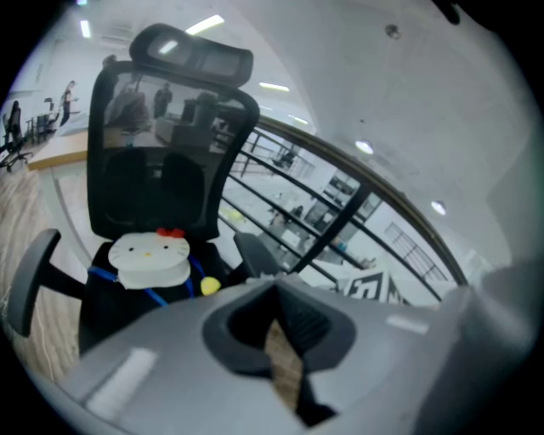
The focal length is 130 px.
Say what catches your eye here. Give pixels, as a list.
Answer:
- cushion (152,257)

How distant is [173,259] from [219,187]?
25.6cm

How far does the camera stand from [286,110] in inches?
149.03

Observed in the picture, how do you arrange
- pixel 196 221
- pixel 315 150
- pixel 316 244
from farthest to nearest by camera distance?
pixel 316 244, pixel 315 150, pixel 196 221

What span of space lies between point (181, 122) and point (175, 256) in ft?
1.212

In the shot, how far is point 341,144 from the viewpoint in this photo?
15.684ft

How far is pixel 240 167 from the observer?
7.702ft

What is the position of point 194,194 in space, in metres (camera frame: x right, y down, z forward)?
(-0.249, -0.073, 0.363)

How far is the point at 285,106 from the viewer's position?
3660 mm

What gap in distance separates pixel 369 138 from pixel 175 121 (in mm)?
5486

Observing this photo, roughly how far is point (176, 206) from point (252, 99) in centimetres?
41.7

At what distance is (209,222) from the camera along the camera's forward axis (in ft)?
1.425

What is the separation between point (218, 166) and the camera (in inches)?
14.68

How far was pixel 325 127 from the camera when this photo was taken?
148.75 inches

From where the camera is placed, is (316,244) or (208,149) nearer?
(208,149)

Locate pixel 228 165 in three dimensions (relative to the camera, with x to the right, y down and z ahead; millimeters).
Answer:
(-145, -171, 382)

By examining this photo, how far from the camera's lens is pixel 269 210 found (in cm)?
381.2

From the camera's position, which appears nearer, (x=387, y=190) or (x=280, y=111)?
(x=387, y=190)
